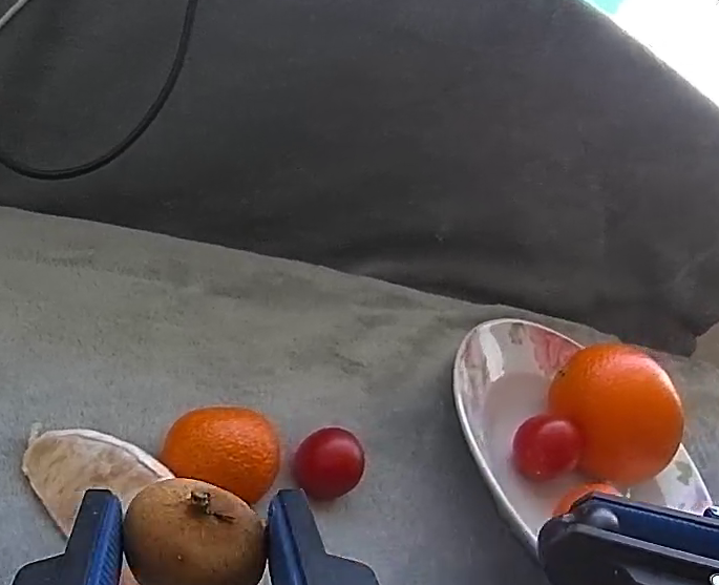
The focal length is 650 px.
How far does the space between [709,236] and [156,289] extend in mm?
443

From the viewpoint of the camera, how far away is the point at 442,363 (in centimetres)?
32.6

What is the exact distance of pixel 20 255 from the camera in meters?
0.240

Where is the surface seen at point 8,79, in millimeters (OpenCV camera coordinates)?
(-149, -98, 244)

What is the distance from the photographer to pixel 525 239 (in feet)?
1.384

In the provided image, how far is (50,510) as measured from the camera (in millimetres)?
166

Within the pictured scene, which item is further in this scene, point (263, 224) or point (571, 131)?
point (571, 131)

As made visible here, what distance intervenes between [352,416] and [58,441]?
0.412 ft

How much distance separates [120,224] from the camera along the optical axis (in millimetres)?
314

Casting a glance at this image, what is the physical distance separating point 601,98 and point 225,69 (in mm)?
228

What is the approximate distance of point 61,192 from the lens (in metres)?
0.290

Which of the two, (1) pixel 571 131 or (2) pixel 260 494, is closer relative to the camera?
(2) pixel 260 494

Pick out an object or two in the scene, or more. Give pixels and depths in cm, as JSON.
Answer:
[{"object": "grey backrest", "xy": [313, 63], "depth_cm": 29.4}, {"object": "small brown round fruit", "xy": [196, 561], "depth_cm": 10.3}]

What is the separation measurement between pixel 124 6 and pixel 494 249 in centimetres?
26.9

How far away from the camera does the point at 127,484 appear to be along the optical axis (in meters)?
0.170

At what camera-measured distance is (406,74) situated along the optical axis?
1.034ft

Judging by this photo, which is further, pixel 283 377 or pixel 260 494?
pixel 283 377

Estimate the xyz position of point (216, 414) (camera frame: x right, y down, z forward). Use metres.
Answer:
(-0.044, 0.038, 0.196)
